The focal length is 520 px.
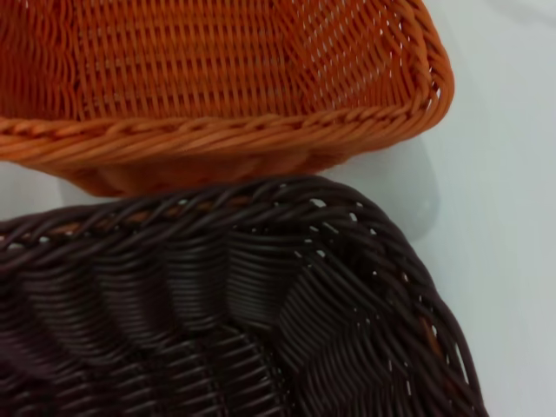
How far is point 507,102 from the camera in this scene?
1.145ft

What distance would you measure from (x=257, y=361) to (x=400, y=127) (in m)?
0.118

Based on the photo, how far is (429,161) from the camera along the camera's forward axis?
1.040 ft

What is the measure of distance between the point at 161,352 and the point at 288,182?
9.8cm

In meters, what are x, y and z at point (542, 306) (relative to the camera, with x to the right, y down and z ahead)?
(0.140, 0.052, 0.287)

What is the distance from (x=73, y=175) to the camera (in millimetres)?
211

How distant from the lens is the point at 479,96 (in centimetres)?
34.7

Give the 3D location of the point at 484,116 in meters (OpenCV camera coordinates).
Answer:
(0.129, -0.060, 0.340)

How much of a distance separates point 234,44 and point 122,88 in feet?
0.238

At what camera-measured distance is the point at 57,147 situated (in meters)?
0.174

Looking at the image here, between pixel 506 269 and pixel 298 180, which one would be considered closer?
pixel 298 180

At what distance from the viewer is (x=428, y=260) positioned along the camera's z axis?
287 mm

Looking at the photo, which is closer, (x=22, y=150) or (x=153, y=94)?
(x=22, y=150)

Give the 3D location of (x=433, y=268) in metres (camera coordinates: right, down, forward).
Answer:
(0.081, 0.032, 0.285)

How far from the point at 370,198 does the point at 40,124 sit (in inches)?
7.07

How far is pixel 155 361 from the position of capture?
225 mm

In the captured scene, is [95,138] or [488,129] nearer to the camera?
[95,138]

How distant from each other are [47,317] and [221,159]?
8.7cm

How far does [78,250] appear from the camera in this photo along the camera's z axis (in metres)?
0.176

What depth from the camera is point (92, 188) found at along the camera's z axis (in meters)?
0.236

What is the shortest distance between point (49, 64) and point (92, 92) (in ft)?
0.079
